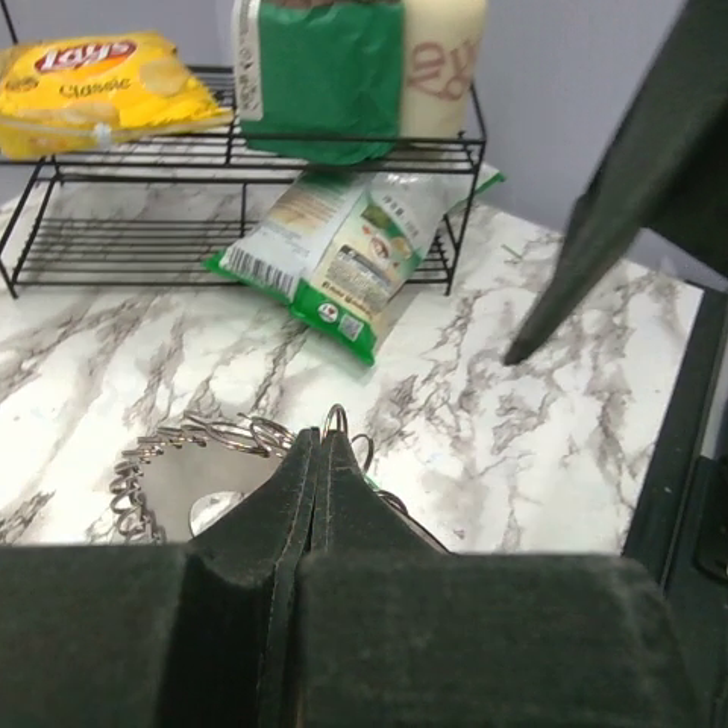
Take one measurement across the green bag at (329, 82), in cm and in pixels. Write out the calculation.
Real size ≈ 13.2 cm
Opposite edges: (235, 82), (402, 82)
Size in pixels = 402 - 235 = 167 px
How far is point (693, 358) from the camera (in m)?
0.579
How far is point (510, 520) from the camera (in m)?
0.448
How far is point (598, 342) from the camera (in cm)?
58.2
